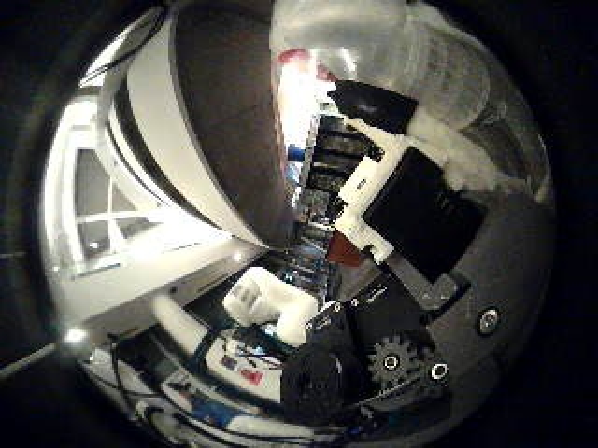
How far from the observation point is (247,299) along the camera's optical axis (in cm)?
38.6

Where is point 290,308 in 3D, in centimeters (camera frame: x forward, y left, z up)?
(35.8, 1.9, -24.5)

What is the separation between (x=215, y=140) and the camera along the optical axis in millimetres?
1346

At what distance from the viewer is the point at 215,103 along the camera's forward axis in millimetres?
1102

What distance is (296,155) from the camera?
12.343 ft

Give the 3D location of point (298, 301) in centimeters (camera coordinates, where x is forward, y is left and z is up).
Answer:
(37.3, -0.2, -22.9)

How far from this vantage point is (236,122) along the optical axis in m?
1.512

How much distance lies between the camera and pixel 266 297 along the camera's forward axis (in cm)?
38.5

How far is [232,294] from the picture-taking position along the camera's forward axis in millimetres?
388

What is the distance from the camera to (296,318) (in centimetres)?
33.1

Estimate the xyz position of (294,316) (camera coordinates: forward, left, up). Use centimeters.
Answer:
(33.6, 0.8, -25.5)

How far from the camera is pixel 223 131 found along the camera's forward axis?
1.389 meters
